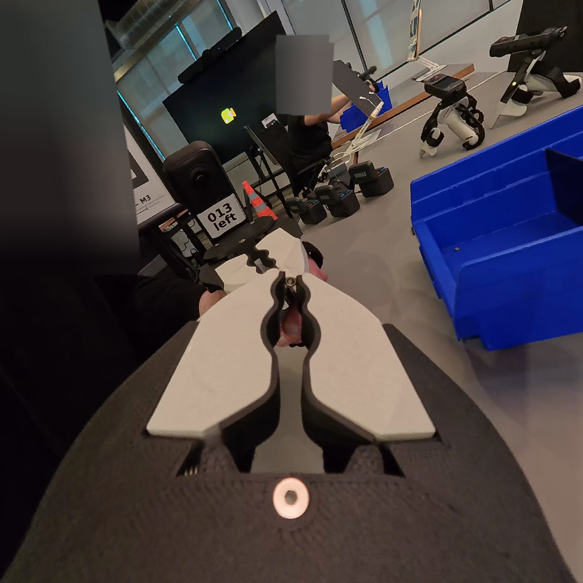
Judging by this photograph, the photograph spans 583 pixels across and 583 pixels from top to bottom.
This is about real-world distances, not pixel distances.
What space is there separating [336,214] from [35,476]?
0.703m

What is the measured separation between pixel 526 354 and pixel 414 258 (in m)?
0.210

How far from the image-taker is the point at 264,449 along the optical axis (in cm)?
28.7

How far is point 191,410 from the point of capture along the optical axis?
68 millimetres

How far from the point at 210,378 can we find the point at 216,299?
10.64 inches

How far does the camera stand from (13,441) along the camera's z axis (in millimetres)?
225

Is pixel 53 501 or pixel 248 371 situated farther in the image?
pixel 248 371

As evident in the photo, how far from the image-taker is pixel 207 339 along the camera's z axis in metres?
0.089

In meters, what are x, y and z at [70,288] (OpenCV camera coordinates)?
(-0.233, -0.003, 0.311)

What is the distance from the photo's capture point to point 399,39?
3908 mm

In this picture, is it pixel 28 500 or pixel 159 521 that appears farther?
pixel 28 500

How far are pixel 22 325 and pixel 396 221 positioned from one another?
21.37 inches

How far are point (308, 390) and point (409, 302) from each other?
0.310m

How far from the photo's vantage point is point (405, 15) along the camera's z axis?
3.774 m

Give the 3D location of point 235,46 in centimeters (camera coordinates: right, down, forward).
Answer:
(-61.0, -268.1, 323.7)

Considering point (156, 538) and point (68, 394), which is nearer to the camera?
point (156, 538)

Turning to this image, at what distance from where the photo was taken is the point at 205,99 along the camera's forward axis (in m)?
3.565

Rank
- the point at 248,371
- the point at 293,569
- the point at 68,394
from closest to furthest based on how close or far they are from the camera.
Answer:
the point at 293,569
the point at 248,371
the point at 68,394

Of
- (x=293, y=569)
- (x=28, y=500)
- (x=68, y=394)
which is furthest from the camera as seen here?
(x=68, y=394)

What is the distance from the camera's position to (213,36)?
416.7 cm

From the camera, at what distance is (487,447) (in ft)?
0.203

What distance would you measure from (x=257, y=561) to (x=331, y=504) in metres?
0.014

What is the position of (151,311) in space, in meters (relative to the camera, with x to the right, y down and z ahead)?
(-0.186, 0.027, 0.390)
